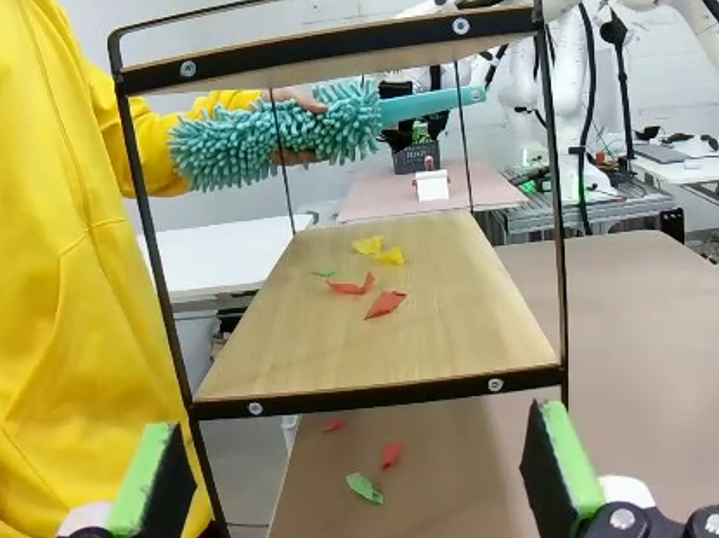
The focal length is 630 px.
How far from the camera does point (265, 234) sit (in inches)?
58.06

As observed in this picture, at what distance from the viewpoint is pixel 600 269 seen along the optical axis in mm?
926

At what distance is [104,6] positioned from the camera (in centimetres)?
220.3

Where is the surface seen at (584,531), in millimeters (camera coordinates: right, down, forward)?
(38, 43, 93)

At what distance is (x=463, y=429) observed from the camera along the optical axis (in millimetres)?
560

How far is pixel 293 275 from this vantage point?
53.2 centimetres

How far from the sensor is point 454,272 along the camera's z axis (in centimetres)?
48.6

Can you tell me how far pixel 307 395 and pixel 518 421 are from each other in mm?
305

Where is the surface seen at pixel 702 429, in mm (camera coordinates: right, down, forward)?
(304, 143, 486)

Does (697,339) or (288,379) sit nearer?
(288,379)

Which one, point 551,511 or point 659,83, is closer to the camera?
point 551,511

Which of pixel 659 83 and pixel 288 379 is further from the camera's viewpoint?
pixel 659 83

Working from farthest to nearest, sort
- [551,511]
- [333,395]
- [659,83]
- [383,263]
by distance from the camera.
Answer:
[659,83] → [383,263] → [333,395] → [551,511]

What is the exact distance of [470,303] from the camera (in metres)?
0.417

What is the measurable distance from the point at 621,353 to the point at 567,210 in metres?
1.396

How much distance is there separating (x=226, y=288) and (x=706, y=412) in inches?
33.12

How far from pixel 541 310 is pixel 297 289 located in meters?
0.419

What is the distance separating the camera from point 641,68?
3.544 metres

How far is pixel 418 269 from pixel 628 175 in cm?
202.2

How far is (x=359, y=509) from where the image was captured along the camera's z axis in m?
0.467

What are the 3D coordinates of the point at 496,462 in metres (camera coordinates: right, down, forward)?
(0.116, 0.163, 0.503)

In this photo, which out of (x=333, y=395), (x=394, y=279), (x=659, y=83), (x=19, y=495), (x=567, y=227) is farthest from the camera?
(x=659, y=83)

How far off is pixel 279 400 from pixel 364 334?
0.082 metres
